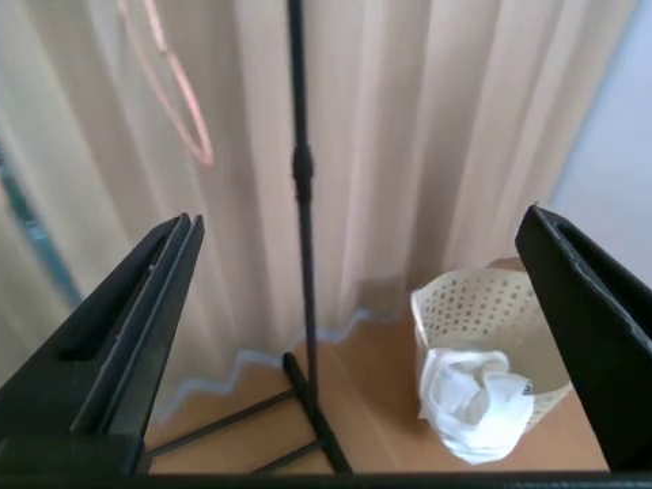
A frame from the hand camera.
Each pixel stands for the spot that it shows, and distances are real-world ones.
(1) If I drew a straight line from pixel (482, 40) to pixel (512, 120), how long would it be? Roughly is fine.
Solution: It's about 290 mm.
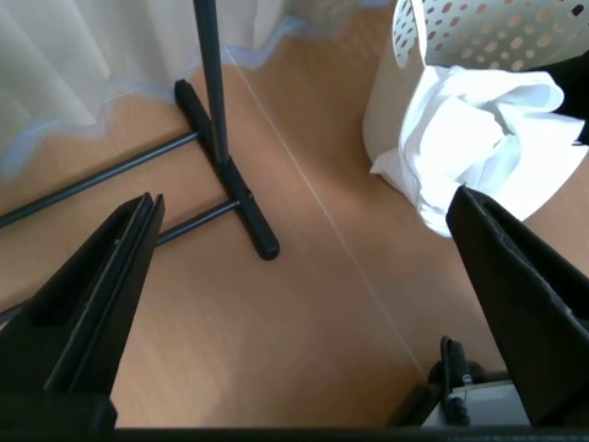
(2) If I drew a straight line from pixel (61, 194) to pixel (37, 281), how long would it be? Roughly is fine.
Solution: It's about 163 mm.
